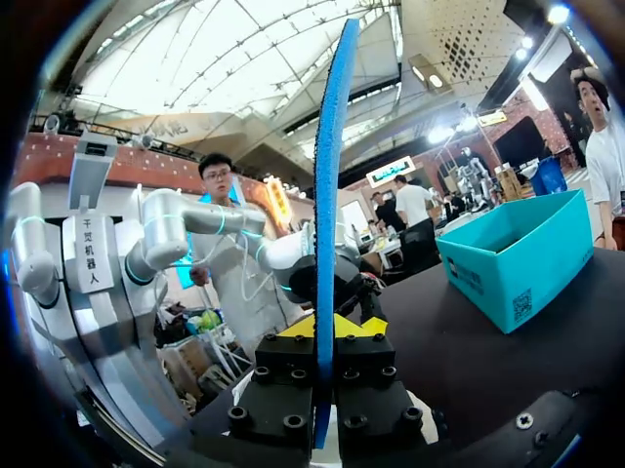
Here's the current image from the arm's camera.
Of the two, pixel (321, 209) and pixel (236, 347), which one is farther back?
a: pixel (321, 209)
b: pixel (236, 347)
b: pixel (236, 347)
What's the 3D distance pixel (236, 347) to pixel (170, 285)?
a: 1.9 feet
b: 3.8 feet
b: 3.8 feet
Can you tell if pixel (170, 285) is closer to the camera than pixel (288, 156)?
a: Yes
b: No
a: Yes
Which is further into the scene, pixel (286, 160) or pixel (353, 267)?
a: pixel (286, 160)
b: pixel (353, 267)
a: pixel (286, 160)
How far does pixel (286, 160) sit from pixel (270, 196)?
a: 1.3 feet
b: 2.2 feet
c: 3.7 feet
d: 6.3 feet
d: 6.3 feet
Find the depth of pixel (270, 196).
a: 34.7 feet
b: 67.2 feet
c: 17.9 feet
c: 17.9 feet
